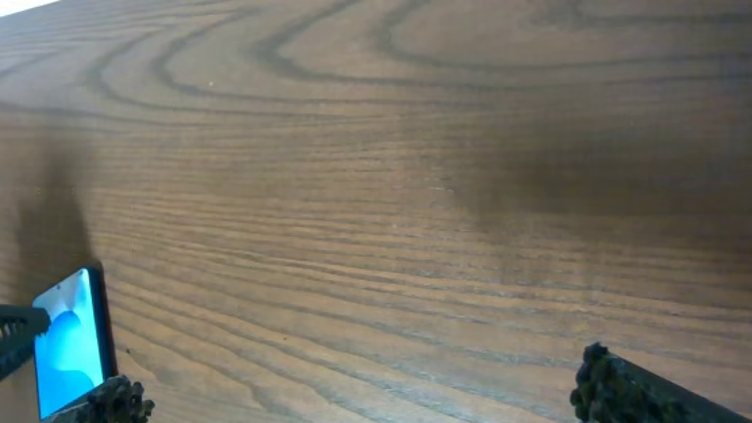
Prompt: Is the phone sitting left or right of the fingertips?
Response: Left.

Prompt: How far past the fingertips, in the pointing direction, is the phone? Roughly is fine.
Response: 193 mm.

